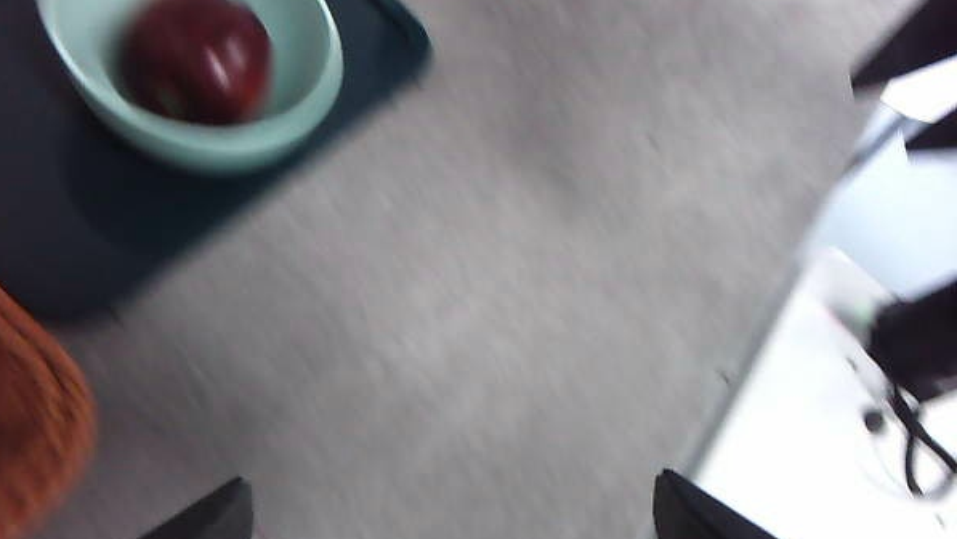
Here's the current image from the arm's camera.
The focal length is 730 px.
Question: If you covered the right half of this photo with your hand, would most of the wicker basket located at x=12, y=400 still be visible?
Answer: yes

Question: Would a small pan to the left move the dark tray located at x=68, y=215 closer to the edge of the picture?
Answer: no

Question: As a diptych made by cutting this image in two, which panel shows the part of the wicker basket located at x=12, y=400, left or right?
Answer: left

